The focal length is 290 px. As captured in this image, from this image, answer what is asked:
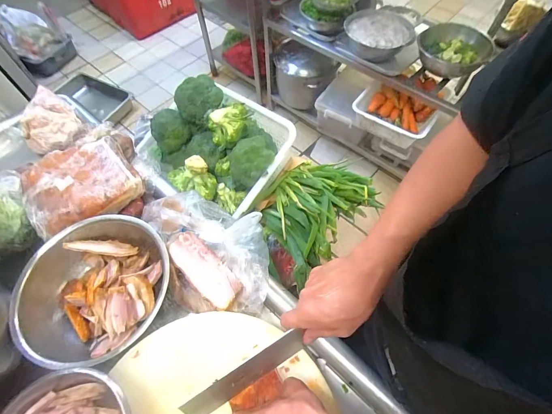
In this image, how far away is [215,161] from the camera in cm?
79.8

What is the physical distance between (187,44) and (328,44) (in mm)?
1320

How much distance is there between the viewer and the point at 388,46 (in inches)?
45.55

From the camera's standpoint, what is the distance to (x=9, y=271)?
592 mm

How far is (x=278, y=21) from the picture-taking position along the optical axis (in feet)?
4.568

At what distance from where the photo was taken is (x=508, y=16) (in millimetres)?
1314

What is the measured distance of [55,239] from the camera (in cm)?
53.2

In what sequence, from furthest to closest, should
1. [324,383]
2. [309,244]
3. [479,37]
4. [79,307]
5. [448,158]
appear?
[479,37], [309,244], [79,307], [324,383], [448,158]

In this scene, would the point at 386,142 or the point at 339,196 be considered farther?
the point at 386,142

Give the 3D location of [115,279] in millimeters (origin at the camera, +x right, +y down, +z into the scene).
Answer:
(-305, 137, 557)

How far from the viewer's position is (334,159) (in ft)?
5.602

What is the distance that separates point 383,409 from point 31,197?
727mm

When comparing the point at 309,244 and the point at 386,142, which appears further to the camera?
the point at 386,142

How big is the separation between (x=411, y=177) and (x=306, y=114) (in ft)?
4.787

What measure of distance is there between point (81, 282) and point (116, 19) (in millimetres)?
2411

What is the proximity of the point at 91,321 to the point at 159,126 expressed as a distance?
0.531m

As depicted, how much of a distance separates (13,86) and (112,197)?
680 mm

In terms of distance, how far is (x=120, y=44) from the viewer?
2207 millimetres

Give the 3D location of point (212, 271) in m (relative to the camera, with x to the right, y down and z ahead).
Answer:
(-0.111, 0.114, 0.516)

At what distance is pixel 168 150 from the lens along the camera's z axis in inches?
34.61

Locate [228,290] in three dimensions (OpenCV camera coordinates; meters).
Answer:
(-0.081, 0.142, 0.501)

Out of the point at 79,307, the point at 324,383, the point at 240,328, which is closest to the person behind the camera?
the point at 324,383

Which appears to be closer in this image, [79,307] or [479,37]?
[79,307]
